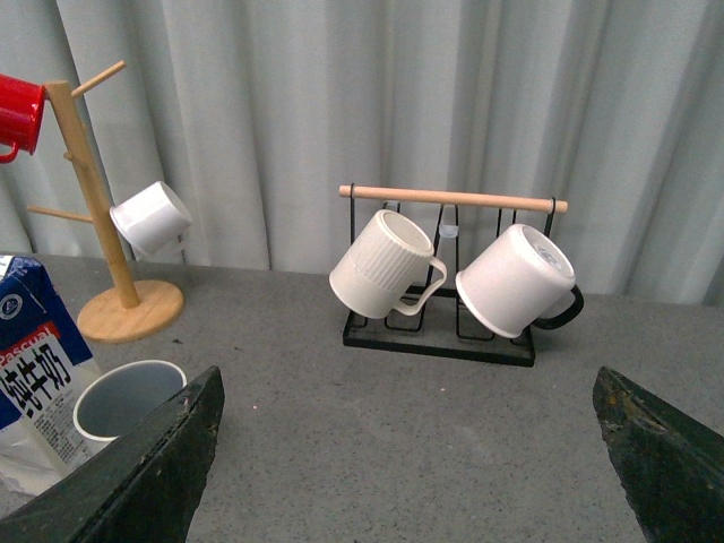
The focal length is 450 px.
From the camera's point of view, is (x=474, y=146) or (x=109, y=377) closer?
(x=109, y=377)

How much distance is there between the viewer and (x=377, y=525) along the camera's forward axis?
355mm

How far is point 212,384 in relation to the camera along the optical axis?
9.2cm

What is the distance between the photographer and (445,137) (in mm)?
565

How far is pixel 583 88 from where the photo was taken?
55.4 centimetres

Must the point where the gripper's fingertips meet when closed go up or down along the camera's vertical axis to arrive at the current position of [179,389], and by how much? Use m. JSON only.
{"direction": "down", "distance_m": 0.071}

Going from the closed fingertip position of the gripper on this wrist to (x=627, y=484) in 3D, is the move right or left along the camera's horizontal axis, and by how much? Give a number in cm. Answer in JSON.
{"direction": "right", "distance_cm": 4.4}

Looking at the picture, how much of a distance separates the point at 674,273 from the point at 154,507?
0.740 m

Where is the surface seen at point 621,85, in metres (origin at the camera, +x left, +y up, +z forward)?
(-0.311, 0.231, 0.536)

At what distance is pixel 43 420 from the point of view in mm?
326

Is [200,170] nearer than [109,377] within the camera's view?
No

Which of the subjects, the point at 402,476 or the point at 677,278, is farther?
the point at 677,278

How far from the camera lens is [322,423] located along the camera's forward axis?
44.3cm

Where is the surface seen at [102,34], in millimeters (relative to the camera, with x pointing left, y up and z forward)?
(310, 289, 531)

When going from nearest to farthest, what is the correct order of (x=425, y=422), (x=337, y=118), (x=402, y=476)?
(x=402, y=476), (x=425, y=422), (x=337, y=118)

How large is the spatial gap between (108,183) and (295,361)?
1.273 ft

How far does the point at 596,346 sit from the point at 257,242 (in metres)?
0.482

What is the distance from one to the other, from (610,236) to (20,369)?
66.6cm

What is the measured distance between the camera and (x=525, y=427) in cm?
44.0

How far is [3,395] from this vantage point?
29.6 centimetres

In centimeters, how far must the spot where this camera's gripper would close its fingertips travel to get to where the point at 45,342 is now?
32.5

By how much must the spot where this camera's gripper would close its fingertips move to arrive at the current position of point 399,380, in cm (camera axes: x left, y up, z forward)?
(-3.3, -9.1, 39.4)

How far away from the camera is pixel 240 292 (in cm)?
64.8

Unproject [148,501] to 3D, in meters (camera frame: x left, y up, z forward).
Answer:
(0.034, -0.036, 0.071)

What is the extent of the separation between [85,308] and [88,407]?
0.982 ft

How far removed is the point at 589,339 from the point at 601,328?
3.5cm

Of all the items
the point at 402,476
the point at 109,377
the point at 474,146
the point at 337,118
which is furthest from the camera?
the point at 474,146
